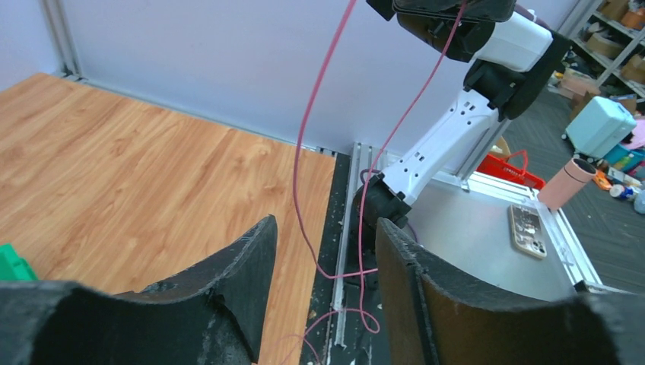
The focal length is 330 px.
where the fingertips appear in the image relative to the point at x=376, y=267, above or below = Above.
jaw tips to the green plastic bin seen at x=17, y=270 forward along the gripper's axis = 7.6 centimetres.
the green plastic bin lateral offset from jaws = Left by 35.3 centimetres.
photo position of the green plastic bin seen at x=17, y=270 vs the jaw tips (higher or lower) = Lower.
